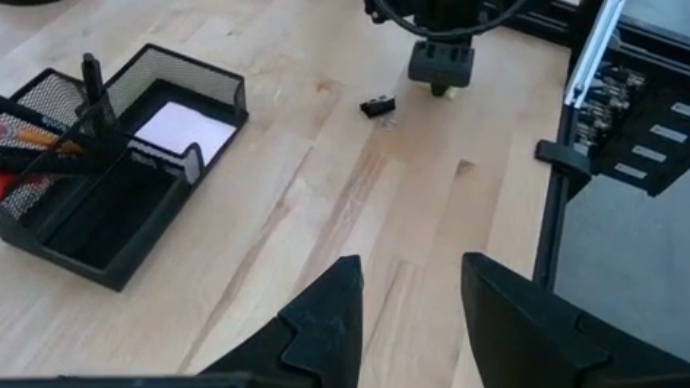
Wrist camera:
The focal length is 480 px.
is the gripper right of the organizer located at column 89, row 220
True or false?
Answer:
true
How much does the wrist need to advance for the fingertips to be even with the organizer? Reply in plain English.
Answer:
25.1 centimetres.
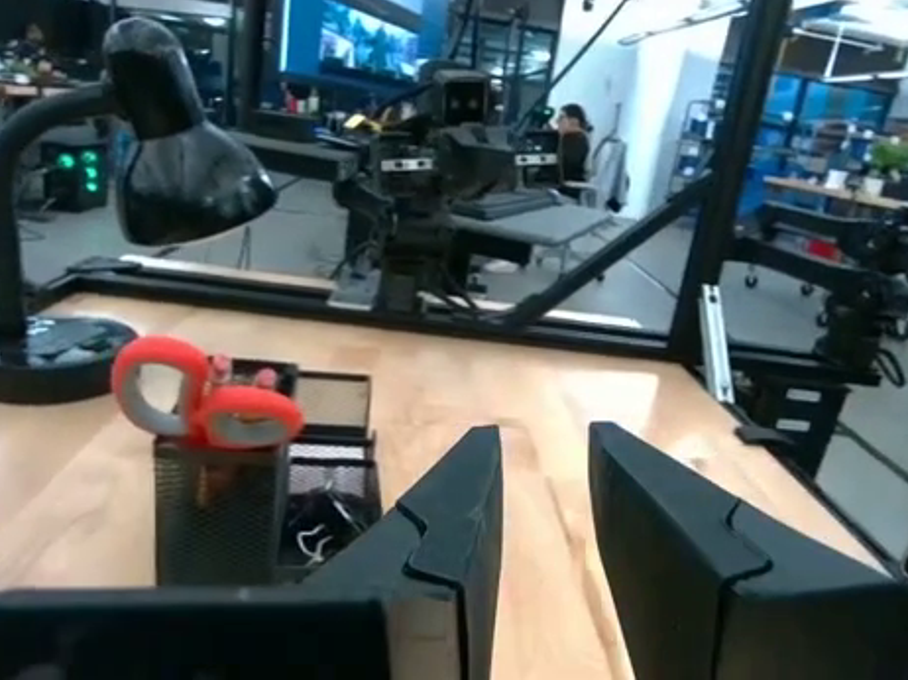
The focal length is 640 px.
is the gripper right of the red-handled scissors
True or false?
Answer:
true
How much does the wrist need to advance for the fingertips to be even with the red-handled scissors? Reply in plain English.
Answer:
12.8 centimetres.
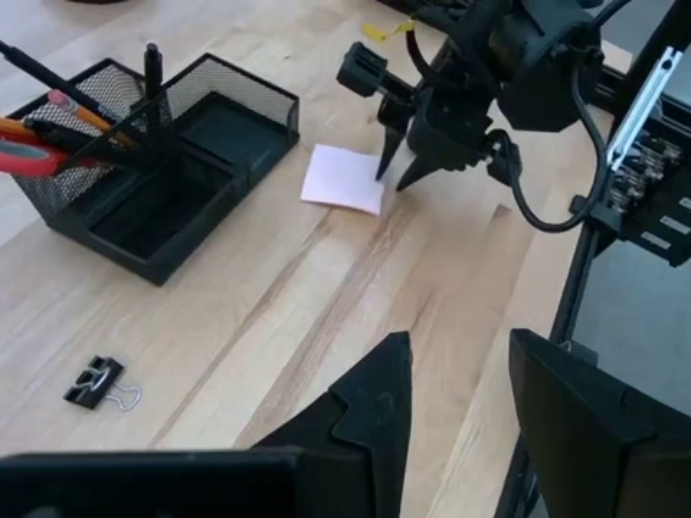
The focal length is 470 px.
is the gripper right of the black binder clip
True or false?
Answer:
true
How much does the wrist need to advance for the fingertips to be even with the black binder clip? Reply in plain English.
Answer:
16.0 centimetres.
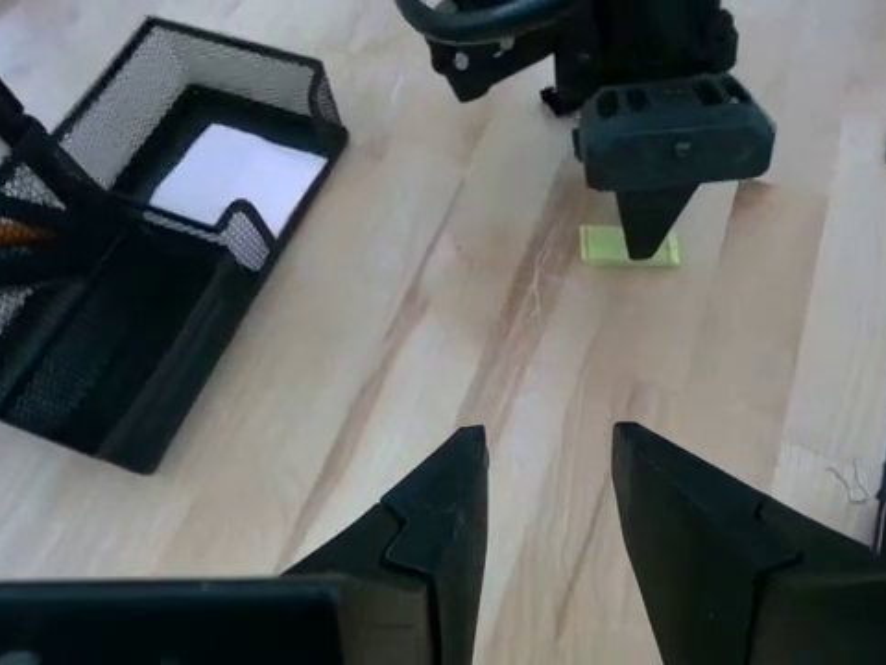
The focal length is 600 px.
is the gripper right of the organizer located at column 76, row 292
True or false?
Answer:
true
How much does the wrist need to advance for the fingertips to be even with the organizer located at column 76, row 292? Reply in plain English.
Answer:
17.4 centimetres.
